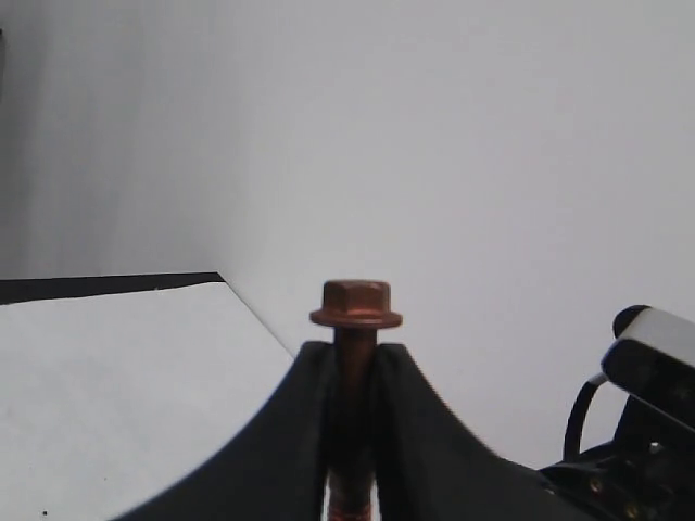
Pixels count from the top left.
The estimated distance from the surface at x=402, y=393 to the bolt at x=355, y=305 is 0.028 metres.
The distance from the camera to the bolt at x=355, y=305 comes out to 0.116 metres.
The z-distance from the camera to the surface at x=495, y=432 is 0.725 metres.
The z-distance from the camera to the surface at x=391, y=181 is 0.774 metres.
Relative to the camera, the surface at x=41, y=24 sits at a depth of 1.096 metres.
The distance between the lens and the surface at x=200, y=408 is 0.629 metres.
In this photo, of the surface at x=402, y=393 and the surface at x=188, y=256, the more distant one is the surface at x=188, y=256.
